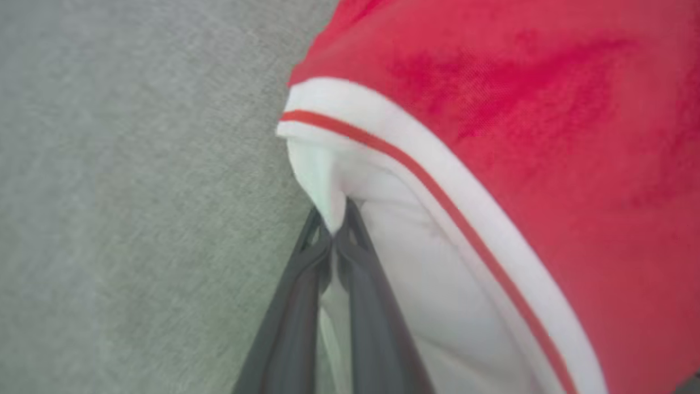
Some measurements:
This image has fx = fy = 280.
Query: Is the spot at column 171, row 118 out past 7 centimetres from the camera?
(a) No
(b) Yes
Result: b
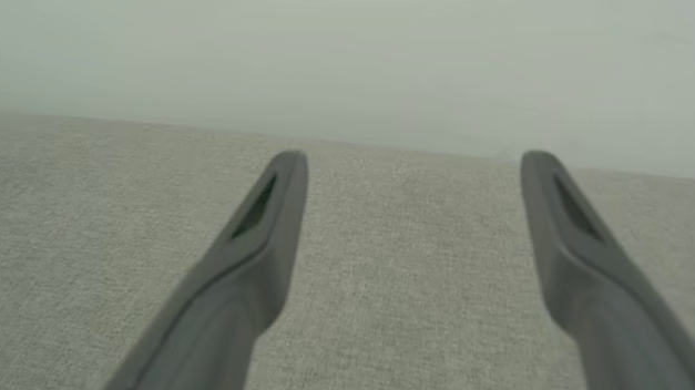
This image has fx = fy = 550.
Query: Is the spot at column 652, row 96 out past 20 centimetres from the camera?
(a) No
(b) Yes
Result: b
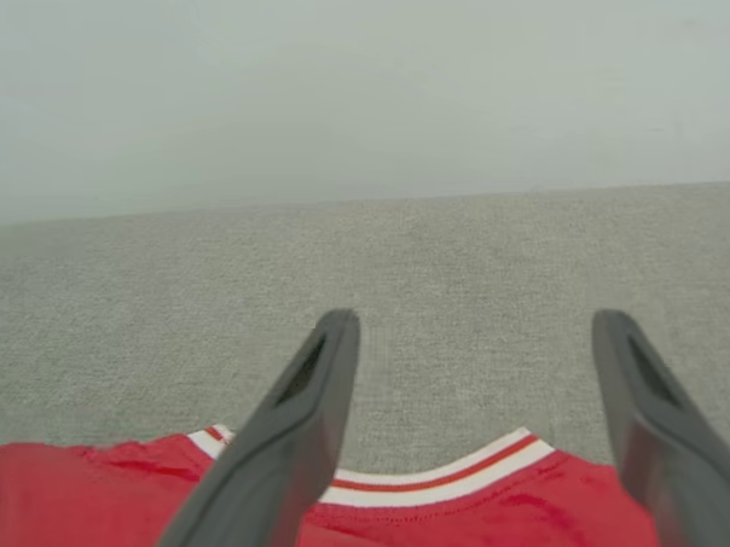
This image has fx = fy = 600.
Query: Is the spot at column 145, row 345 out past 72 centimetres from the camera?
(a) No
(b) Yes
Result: a
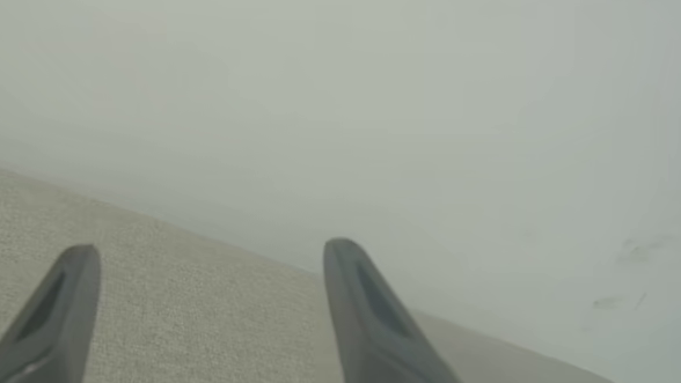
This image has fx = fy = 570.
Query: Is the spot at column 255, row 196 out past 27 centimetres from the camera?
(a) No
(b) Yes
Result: b
